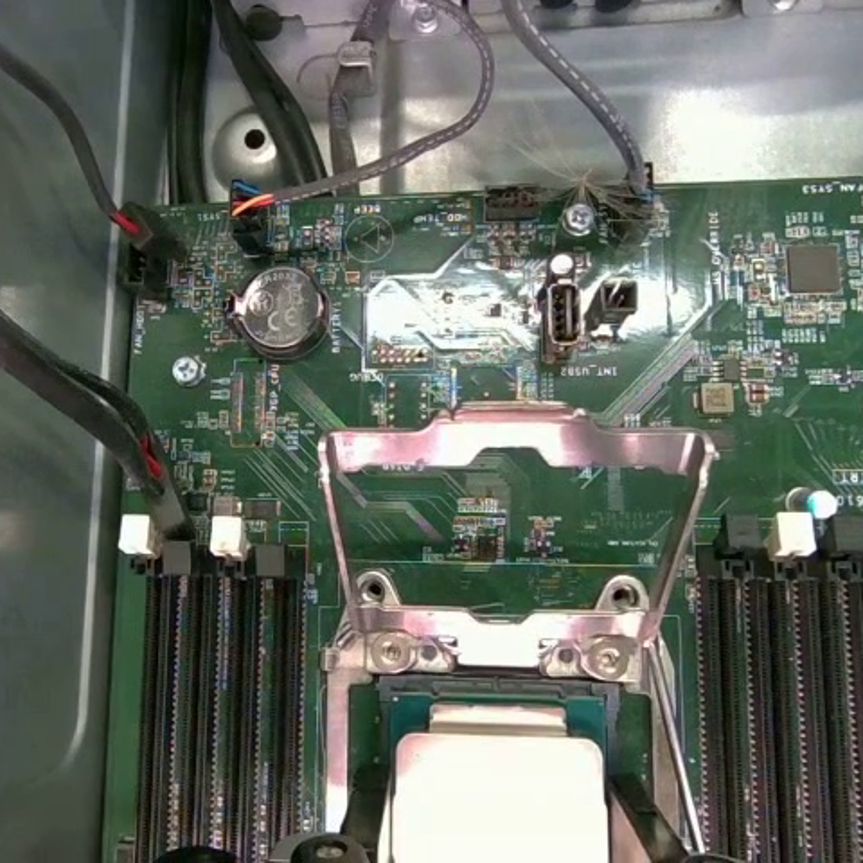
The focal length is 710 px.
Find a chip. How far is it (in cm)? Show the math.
Pixel: (813, 265)
Edges: (786, 269), (840, 269)
Size in pixels = 840 - 786 = 54 px
True size ~ 1.2 cm
Depth = focal length * true size / size in pixels = 710 * 1.2 / 54 = 15.8 cm
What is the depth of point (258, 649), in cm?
16.2
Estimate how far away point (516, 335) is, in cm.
16.8
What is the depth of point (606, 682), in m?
0.15
